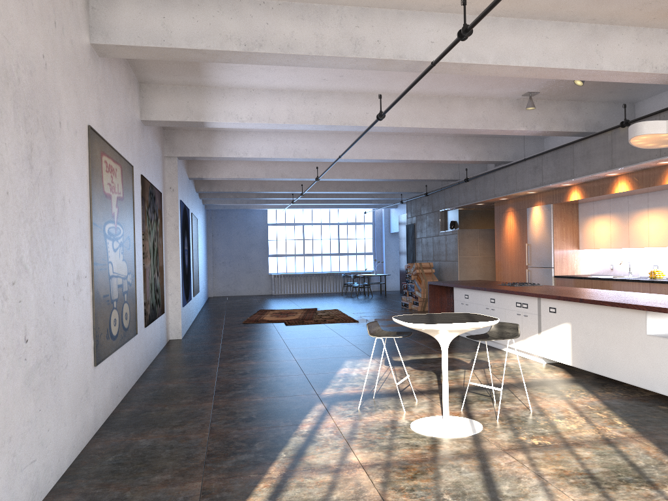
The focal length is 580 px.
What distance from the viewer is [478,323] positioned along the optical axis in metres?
4.65

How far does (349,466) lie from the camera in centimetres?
412

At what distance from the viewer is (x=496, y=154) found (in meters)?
12.3

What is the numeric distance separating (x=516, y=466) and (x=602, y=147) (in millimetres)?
6409

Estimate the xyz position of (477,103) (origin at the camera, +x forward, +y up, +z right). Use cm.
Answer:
(911, 252, 188)

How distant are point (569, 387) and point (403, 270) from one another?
16.7 m

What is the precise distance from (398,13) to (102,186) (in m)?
3.38

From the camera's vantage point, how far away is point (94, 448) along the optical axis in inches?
183

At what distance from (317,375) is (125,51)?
167 inches

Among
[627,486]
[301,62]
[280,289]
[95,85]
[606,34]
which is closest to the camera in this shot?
[627,486]

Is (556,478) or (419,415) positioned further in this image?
(419,415)

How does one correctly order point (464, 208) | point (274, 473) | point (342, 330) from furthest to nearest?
point (464, 208) → point (342, 330) → point (274, 473)

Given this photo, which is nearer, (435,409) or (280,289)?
(435,409)

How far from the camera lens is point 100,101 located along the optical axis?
5545 mm

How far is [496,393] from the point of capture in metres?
6.16

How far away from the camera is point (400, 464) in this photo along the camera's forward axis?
4.14 meters

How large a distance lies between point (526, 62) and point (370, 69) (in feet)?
5.44

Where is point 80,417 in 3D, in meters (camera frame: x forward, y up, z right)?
(4.58, -1.23, -2.20)

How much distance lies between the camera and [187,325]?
12.5 metres

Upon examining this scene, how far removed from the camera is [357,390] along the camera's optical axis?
6458 mm

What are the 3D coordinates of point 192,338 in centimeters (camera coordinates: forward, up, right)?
(1112, -145, -320)

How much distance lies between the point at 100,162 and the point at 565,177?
7.49 m

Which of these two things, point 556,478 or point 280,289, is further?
point 280,289
